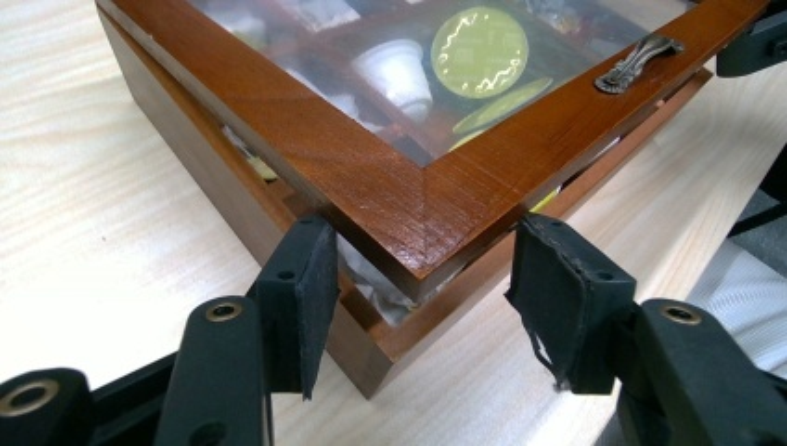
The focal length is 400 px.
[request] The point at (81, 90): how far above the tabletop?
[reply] Approx. 0.0 cm.
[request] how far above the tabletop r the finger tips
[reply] Approx. 6.2 cm.
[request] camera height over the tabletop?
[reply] Approx. 15.6 cm.
